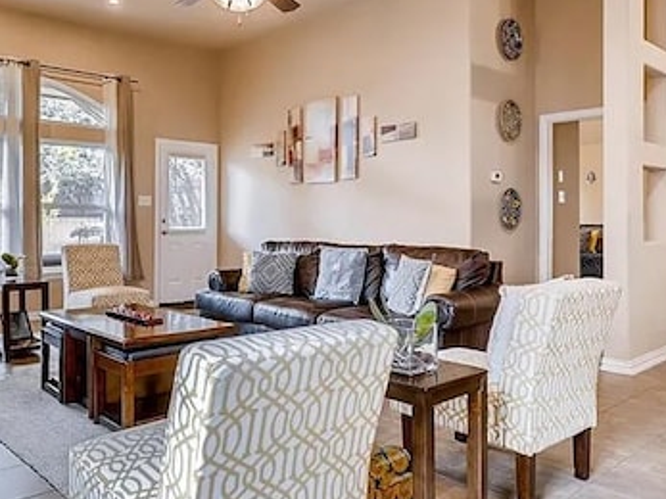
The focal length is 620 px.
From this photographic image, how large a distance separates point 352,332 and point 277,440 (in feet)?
0.96

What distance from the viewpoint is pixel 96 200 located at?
22.7 ft

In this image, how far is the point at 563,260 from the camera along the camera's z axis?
7.00 metres

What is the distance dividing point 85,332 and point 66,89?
13.6ft

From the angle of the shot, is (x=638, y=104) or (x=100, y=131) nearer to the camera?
(x=638, y=104)

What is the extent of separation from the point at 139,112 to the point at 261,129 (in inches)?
58.2

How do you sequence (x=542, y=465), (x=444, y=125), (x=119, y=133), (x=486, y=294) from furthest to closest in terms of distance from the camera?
(x=119, y=133) → (x=444, y=125) → (x=486, y=294) → (x=542, y=465)

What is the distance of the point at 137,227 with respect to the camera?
7.10 metres

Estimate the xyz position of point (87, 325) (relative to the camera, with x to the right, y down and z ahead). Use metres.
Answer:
(-1.45, 0.45, 3.51)

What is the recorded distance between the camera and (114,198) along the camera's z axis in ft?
22.5

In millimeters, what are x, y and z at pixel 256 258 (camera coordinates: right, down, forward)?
(-720, 81, 5685)

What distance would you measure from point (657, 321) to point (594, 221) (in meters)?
6.04

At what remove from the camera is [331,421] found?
1428 mm

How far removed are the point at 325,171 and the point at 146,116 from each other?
2.36 meters

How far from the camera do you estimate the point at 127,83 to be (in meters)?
6.88

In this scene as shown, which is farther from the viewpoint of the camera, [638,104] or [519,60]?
[519,60]

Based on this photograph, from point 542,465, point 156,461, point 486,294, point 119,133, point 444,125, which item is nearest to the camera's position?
point 156,461

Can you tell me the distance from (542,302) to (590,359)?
51cm

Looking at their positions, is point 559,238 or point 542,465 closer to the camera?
point 542,465

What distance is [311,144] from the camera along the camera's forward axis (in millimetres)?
6865

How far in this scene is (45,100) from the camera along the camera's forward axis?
21.0 ft

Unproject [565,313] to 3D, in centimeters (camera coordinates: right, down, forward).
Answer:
(81, 23, 231)

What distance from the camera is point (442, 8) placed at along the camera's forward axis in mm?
5705
